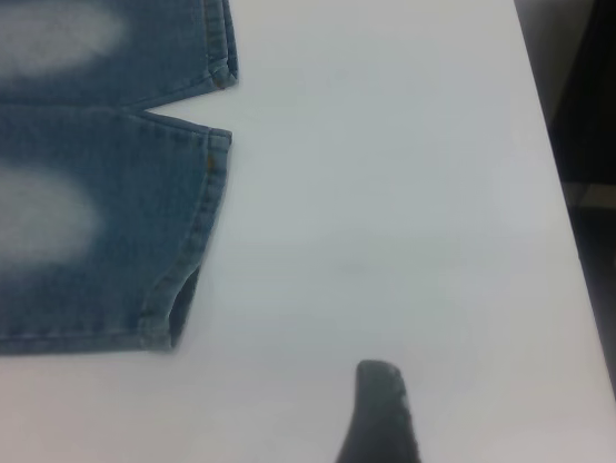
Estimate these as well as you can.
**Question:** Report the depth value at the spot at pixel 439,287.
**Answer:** approx. 466 millimeters

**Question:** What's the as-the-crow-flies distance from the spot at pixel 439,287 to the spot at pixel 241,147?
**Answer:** approx. 190 millimeters

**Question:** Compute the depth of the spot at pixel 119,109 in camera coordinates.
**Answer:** approx. 533 millimeters

